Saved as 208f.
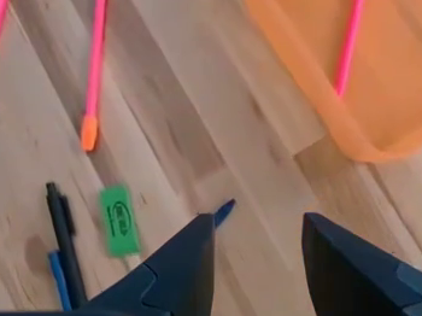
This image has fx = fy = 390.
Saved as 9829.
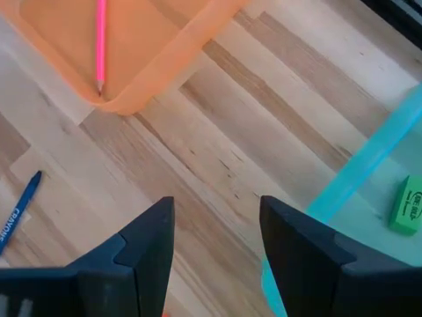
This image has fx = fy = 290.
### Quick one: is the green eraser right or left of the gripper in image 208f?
left

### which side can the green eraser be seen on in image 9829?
right

